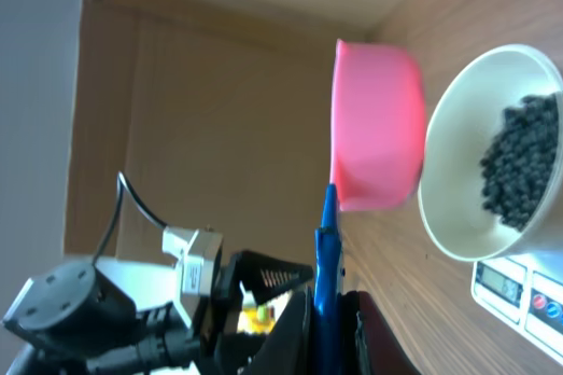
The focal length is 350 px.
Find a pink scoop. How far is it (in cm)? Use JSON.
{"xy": [377, 109], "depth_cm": 13.3}
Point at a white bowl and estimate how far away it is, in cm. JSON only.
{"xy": [514, 72], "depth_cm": 28.2}
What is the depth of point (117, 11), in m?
0.881
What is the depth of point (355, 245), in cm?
81.1
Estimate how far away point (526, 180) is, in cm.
29.0
